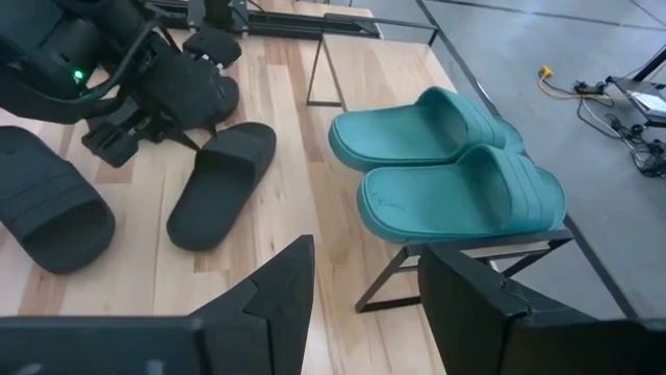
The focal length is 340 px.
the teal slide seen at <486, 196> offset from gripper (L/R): 15 cm to the right
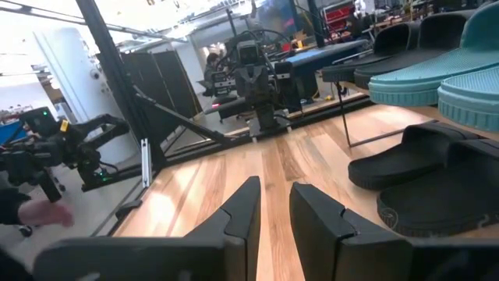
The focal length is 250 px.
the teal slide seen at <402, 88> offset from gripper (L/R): 12 cm to the right
